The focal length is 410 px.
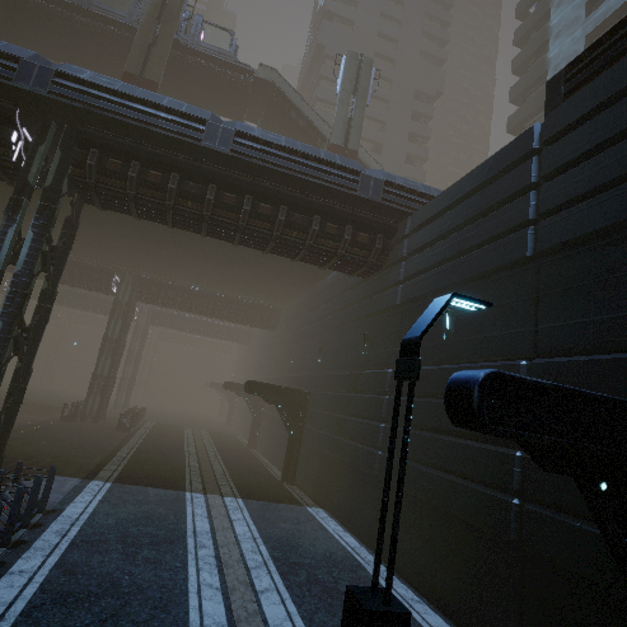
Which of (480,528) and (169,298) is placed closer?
(480,528)

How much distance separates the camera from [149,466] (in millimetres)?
19475

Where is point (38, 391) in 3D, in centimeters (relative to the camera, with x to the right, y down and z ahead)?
(-3448, 970, 4966)

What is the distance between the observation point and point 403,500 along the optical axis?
482 inches

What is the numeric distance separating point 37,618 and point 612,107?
45.8 ft

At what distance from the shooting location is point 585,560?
6.76 metres

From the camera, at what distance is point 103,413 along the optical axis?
1270 inches

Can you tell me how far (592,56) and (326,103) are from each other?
1658 inches

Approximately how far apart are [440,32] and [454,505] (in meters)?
61.6

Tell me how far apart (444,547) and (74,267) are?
3164 cm

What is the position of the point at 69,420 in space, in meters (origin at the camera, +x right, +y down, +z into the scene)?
(-17.64, 7.68, 28.66)

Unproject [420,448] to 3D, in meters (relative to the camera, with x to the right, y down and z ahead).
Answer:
(3.00, 3.83, 11.70)

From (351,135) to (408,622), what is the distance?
1178 inches

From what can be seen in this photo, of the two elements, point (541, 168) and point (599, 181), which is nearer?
point (599, 181)

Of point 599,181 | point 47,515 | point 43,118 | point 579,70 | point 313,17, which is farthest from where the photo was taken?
point 313,17

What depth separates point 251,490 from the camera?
1853cm

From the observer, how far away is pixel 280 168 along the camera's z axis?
14439mm

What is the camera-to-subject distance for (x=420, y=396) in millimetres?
12679

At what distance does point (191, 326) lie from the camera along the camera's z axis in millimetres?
47203

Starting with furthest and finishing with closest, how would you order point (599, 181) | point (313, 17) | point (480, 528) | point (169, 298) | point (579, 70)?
point (313, 17) → point (169, 298) → point (579, 70) → point (480, 528) → point (599, 181)

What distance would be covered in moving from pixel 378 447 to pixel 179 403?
6002cm

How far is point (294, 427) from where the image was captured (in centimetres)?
2199

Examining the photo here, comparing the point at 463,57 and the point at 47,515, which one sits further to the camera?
the point at 463,57
